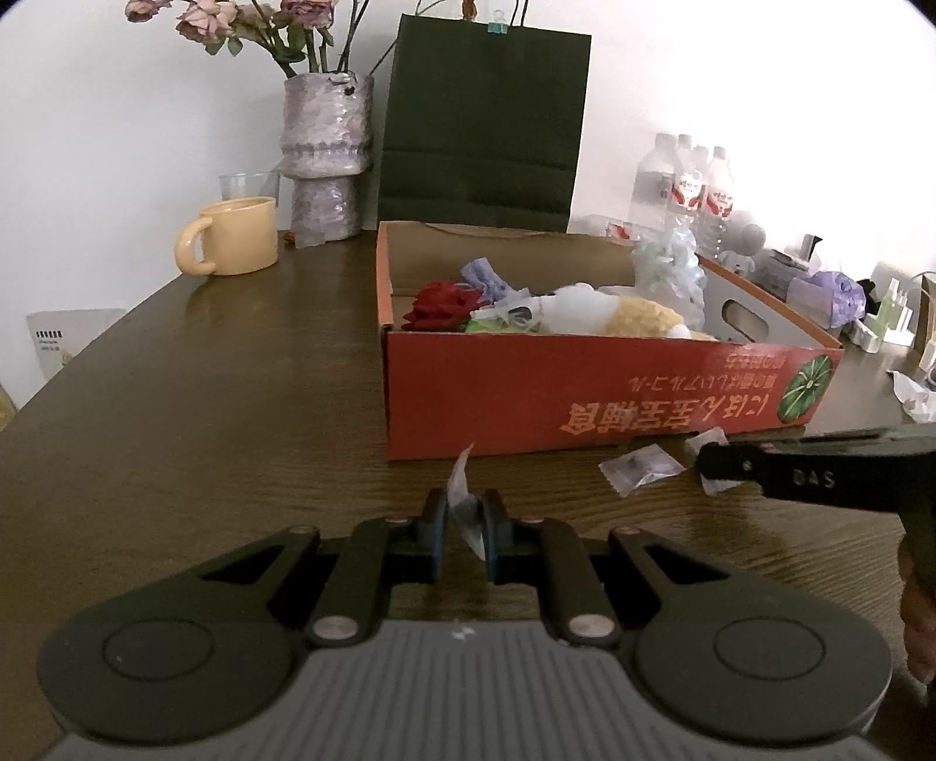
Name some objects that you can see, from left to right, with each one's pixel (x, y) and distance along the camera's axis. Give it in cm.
- clear glass cup: [233, 186]; 47.3 cm
- yellow mug: [240, 236]; 41.8 cm
- silver vase: [327, 132]; 47.4 cm
- red cloth flower: [440, 306]; 30.0 cm
- red cardboard box: [446, 393]; 18.7 cm
- black paper bag: [483, 127]; 48.6 cm
- clear plastic bottle: [653, 180]; 61.0 cm
- clear plastic bag: [668, 271]; 30.3 cm
- clear plastic bottle: [685, 199]; 58.2 cm
- clear plastic bottle: [701, 153]; 56.6 cm
- clear plastic bottle: [715, 213]; 58.7 cm

